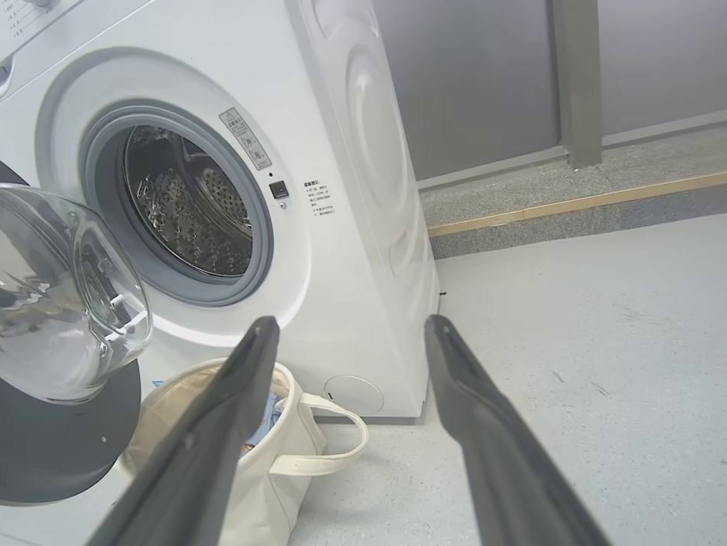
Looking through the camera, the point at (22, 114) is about 52 cm away.
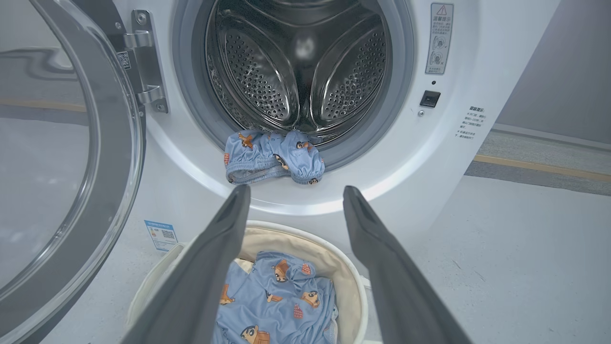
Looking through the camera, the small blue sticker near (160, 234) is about 52 cm away.
